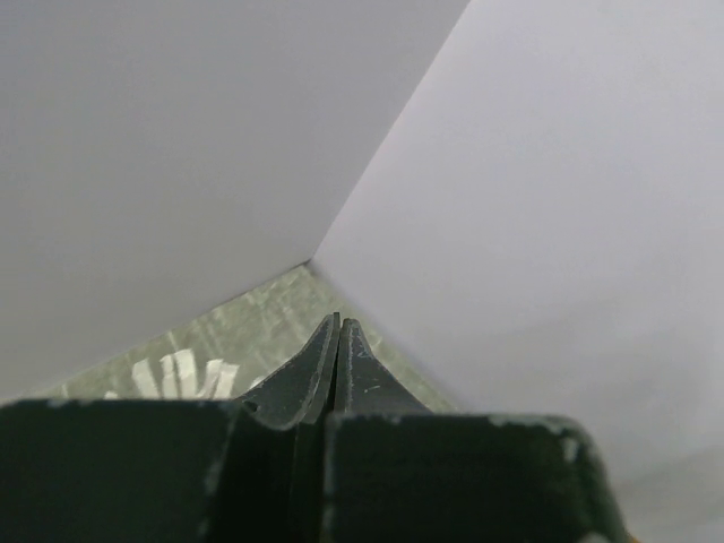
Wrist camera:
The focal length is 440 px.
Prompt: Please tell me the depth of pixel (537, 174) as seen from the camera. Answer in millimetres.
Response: 672 mm

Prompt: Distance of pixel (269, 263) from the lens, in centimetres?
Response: 78.5 cm

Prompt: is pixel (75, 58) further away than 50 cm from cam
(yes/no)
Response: no

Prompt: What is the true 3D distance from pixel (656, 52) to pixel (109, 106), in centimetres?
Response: 62.6 cm

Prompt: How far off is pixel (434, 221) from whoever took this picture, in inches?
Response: 30.7 in

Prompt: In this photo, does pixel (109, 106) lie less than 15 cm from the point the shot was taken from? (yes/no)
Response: no

